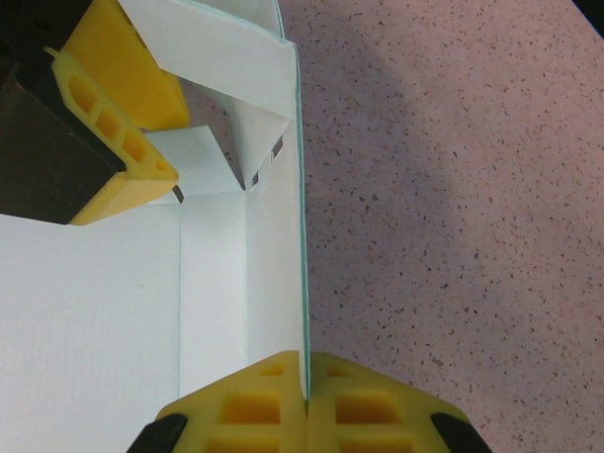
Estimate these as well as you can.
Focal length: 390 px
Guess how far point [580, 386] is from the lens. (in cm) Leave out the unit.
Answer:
24.9
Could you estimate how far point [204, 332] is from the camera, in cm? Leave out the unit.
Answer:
20.2
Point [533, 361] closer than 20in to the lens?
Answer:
Yep.
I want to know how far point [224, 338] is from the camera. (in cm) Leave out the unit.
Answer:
20.2
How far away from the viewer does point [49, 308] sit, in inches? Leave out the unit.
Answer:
7.6
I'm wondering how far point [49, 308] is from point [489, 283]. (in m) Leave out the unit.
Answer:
0.258
